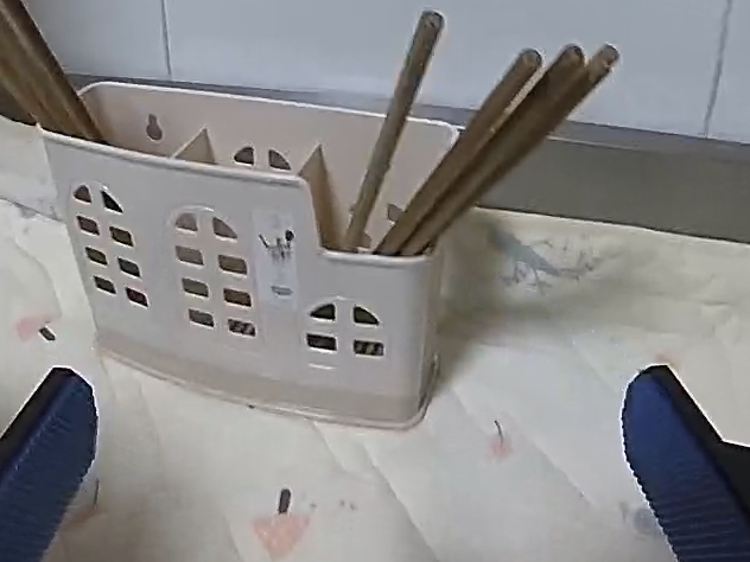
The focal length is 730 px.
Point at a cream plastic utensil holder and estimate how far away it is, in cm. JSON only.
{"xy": [214, 285], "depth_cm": 33.3}
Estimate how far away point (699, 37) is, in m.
0.363
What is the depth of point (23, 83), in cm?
31.4
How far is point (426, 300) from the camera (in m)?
0.319
